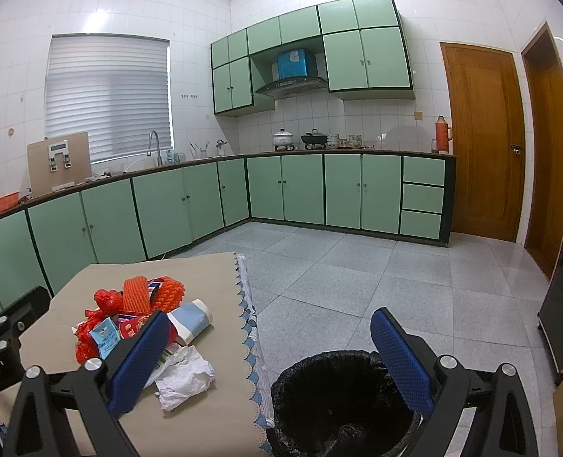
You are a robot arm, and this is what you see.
Could you tell me how far apart the black liner at (343, 413) and the surface at (71, 258) really are?
Answer: 1.81 metres
How much further from the camera does the black liner at (343, 413) appear to be than the tissue at (185, 377)?
Answer: 0.27 metres
The table at (197, 271) is less than 0.88 metres from camera, true? Write 1 for yes and 0 for no.
Answer: 1
Need the closer of the surface at (449, 137) and the surface at (71, 258) to the camera.
Answer: The surface at (71, 258)
What's the distance to the surface at (262, 198) from the camera position?
Answer: 2.74 metres
